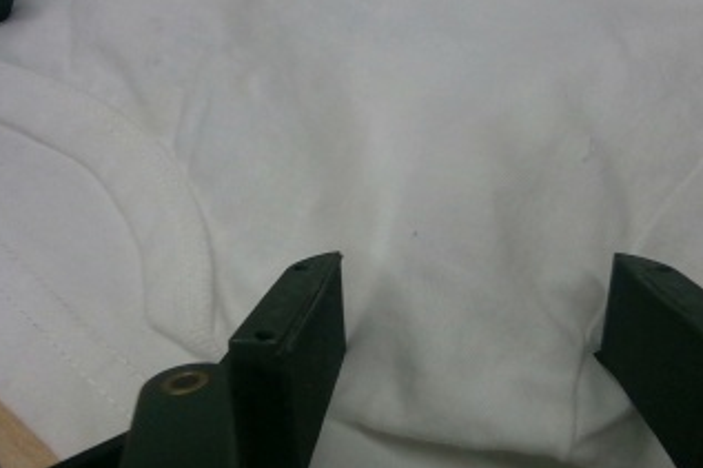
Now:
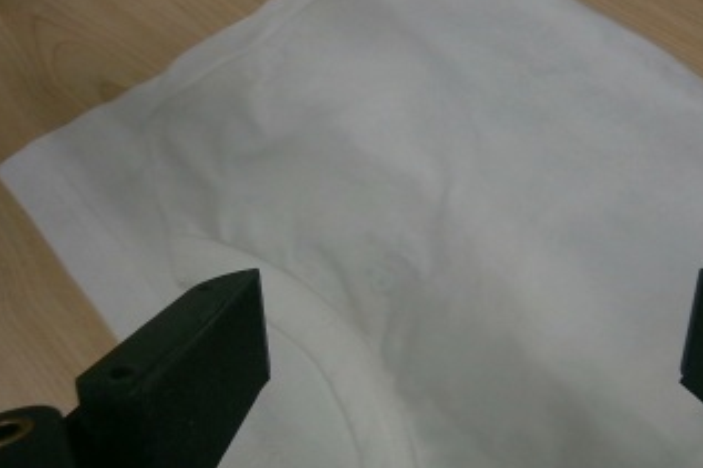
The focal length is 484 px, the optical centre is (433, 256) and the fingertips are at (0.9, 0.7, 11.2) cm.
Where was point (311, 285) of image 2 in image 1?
[93, 93]
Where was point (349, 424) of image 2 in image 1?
[129, 222]
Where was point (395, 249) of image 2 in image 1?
[187, 32]
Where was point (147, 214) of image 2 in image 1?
out of view
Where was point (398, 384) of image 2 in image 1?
[190, 170]
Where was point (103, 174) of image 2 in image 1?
out of view
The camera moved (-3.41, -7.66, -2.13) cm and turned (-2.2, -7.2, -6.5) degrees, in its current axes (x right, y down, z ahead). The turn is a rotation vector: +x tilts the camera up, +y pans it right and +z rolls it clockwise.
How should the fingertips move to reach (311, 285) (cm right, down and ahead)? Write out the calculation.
Match in image 1: (93, 93)
Lens distortion: small
Corrected for the turn = (93, 93) rotated by (2.2, 7.2, 6.5) degrees = (192, 53)
Disparity in y = 53 - 285 = -232 px
Pixels from centre = 53 - 256 = -203 px
Depth = (focal length * move down - pixels from centre * move ahead) / disparity = (484 * (-7.66) - (-203) * (-2.13)) / (-232) = (-3707.44 - 432.39) / (-232) = -4139.83 / (-232) = 17.8 cm
Right of the camera = (x - centre x) * depth / focal length = (311 - 433) * 17.8 / 484 = -4.5 cm
Down from the camera = (y - centre y) * depth / focal length = (285 - 256) * 17.8 / 484 = 1.1 cm
Offset = (right, down, depth) - fingertips = (-4.5, 1.1, 17.8) - (0.9, 0.7, 11.2) = (-5.4, 0.4, 6.6) cm
If I closed now, would that point be between the fingertips? no
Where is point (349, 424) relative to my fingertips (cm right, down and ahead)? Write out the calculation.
Match in image 1: (129, 222)
Lens distortion: small
Corrected for the turn = (129, 222) rotated by (2.2, 7.2, 6.5) degrees = (213, 177)
Disparity in y = 177 - 424 = -247 px
Pixels from centre = 177 - 256 = -79 px
Depth = (focal length * move down - pixels from centre * move ahead) / disparity = (484 * (-7.66) - (-79) * (-2.13)) / (-247) = (-3707.44 - 168.27) / (-247) = -3875.71 / (-247) = 15.7 cm
Right of the camera = (x - centre x) * depth / focal length = (349 - 433) * 15.7 / 484 = -2.7 cm
Down from the camera = (y - centre y) * depth / focal length = (424 - 256) * 15.7 / 484 = 5.4 cm
Offset = (right, down, depth) - fingertips = (-2.7, 5.4, 15.7) - (0.9, 0.7, 11.2) = (-3.6, 4.7, 4.5) cm
If I closed now, would that point be between the fingertips? no
